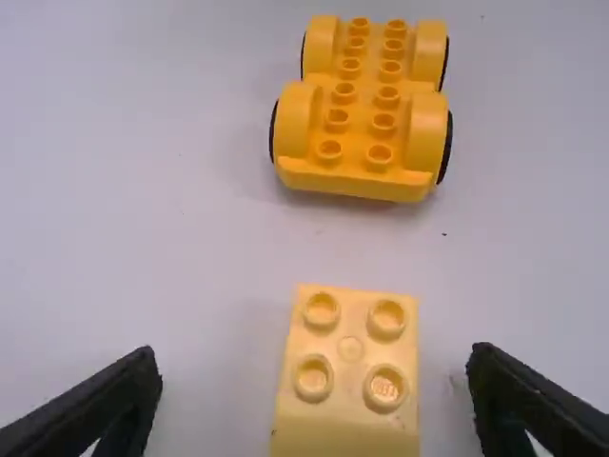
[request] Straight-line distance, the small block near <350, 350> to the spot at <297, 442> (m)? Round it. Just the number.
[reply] 0.02
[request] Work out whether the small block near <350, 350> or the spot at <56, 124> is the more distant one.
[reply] spot at <56, 124>
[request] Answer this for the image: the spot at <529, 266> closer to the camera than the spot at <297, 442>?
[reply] no
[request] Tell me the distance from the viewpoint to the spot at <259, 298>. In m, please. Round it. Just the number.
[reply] 0.12
